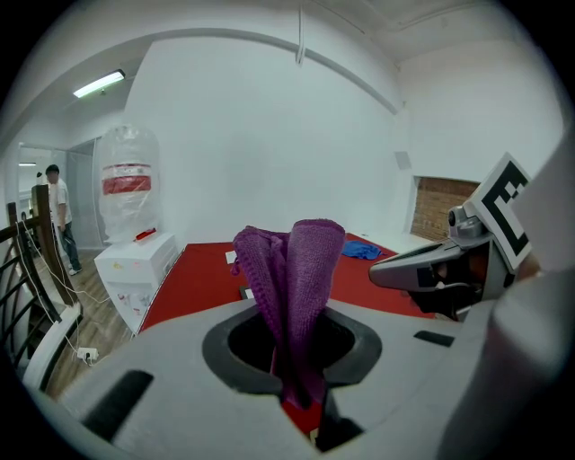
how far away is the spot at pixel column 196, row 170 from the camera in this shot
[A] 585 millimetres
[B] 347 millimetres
A
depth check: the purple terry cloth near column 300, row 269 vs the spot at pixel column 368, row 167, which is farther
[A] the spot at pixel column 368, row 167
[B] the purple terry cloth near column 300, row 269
A
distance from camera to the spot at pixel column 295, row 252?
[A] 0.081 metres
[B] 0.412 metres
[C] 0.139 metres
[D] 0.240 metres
A
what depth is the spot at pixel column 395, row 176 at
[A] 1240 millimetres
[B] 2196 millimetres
A
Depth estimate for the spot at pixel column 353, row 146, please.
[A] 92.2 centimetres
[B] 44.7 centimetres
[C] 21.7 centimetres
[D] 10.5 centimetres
A
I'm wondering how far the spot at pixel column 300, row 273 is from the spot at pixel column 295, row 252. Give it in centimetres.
1.3 centimetres
